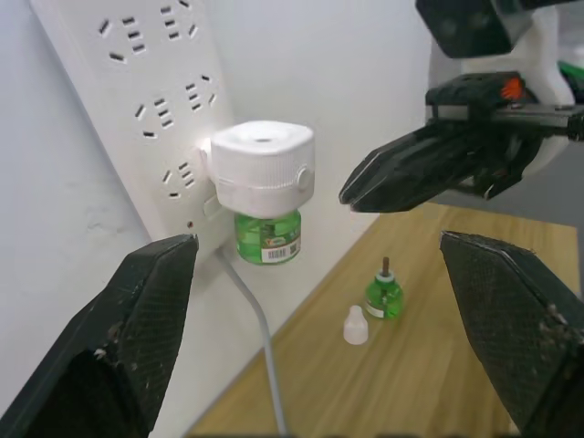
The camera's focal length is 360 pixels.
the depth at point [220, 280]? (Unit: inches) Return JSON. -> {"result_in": 12.4}
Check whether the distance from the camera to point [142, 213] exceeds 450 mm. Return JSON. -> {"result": false}
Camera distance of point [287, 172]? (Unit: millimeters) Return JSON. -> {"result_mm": 192}
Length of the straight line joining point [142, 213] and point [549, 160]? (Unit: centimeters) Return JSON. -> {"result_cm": 22.8}
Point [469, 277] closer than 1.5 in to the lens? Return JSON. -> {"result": false}
